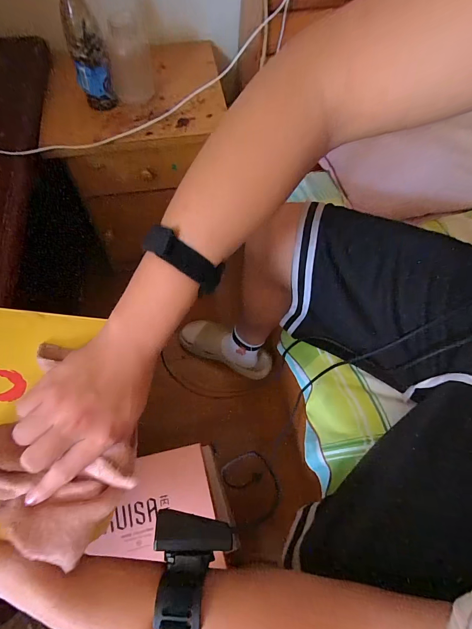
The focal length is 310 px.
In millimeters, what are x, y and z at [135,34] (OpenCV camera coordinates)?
(-204, -544, 659)

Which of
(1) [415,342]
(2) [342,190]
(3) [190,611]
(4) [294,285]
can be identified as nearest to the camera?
(3) [190,611]

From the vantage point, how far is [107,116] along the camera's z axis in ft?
2.274

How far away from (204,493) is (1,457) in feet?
1.435

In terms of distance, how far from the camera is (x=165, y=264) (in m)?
0.258

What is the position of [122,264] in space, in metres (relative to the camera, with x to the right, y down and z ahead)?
(-0.339, -0.139, 0.907)

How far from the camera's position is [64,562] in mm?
224

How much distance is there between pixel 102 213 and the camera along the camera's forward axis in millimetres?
794

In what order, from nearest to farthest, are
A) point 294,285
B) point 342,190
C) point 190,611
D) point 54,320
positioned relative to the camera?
point 190,611 → point 54,320 → point 294,285 → point 342,190

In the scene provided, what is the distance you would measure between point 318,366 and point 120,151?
59.8 cm

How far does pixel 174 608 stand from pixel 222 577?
43 millimetres

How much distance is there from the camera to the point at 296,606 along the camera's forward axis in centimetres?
22.1

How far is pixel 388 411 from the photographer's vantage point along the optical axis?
0.470 meters

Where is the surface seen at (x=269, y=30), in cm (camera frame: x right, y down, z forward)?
(5.8, -53.6, 66.6)

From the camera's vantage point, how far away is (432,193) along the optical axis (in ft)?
2.059

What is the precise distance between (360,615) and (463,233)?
65.3 cm

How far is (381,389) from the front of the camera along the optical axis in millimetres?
484

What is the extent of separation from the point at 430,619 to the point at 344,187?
60.0 centimetres

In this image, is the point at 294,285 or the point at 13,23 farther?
the point at 13,23

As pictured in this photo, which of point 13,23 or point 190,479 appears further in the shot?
point 13,23

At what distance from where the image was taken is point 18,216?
2.198 feet

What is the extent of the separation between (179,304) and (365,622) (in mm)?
275
